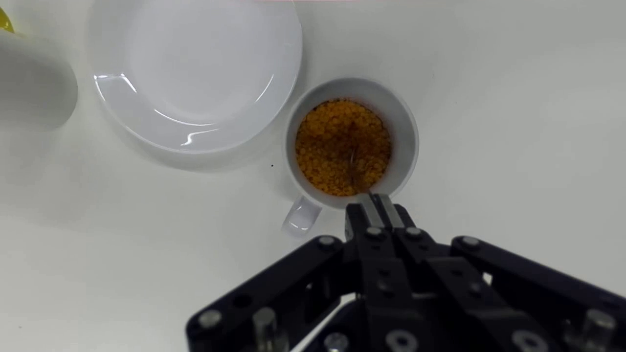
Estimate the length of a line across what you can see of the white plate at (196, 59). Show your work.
Physical size: about 18.1 cm
Edges: (93, 76), (296, 76)
Size in the image = 296 - 93 = 203 px
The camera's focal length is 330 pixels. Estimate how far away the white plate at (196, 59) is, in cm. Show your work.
Depth = focal length * physical size / size in the image = 330 * 18.1 / 203 = 29.4 cm
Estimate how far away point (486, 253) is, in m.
0.114
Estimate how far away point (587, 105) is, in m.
0.310
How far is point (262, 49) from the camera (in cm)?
30.5
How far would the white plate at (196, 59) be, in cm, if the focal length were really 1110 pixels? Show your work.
Depth = focal length * physical size / size in the image = 1110 * 18.1 / 203 = 99.0 cm
